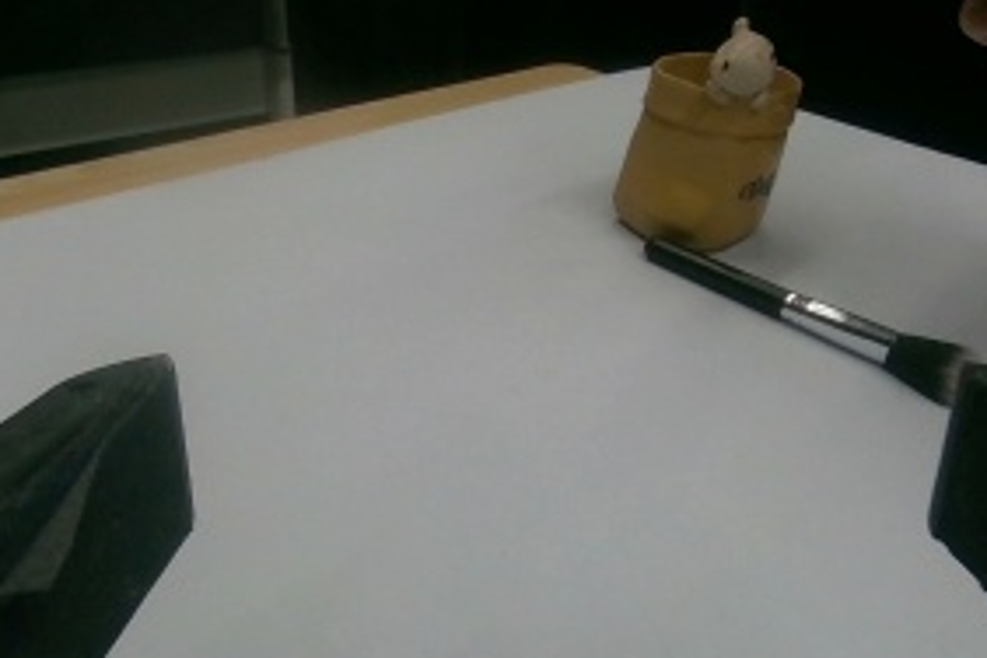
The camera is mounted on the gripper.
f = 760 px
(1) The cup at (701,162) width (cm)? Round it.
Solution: 7 cm.
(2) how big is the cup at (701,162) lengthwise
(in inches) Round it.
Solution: 4 in.
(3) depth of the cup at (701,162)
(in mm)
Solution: 350 mm.
